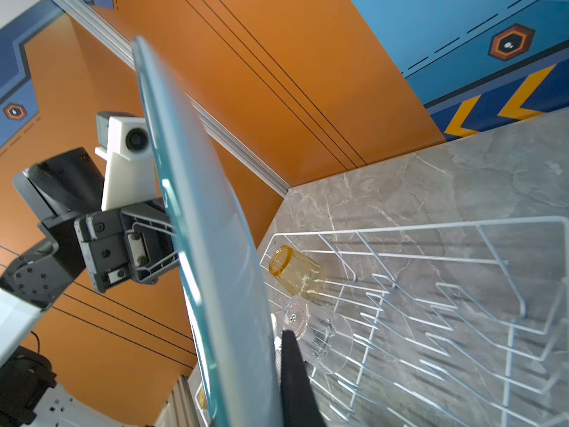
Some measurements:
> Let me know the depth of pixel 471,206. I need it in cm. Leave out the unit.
37.4
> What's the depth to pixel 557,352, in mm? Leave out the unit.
238
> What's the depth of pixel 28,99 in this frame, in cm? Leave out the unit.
62.4
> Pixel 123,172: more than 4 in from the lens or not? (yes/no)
Yes
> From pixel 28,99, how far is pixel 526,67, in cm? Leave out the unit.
110.0
